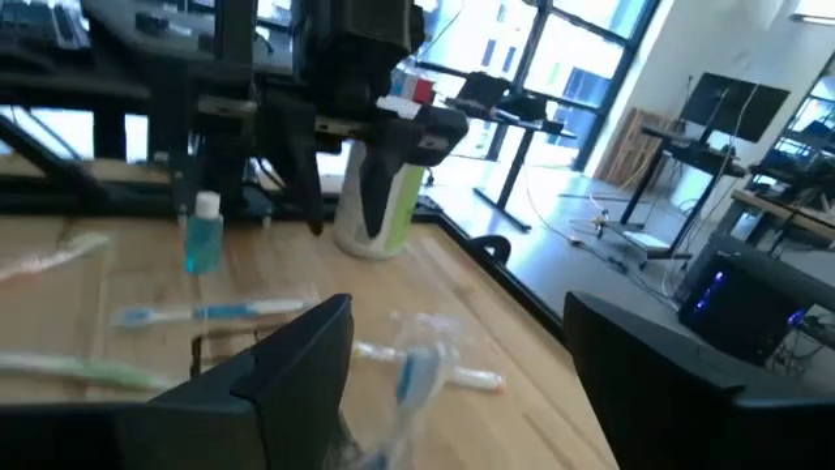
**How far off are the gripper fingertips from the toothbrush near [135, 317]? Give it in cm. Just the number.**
40.1

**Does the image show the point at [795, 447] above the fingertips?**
no

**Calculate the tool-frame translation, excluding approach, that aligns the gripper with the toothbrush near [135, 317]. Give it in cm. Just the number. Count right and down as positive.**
(-28.2, 15.4)

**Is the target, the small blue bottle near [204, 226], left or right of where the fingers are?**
left

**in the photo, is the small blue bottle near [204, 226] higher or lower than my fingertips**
higher

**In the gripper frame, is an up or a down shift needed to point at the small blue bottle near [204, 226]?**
down

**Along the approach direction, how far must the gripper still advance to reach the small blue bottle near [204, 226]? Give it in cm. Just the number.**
33.2

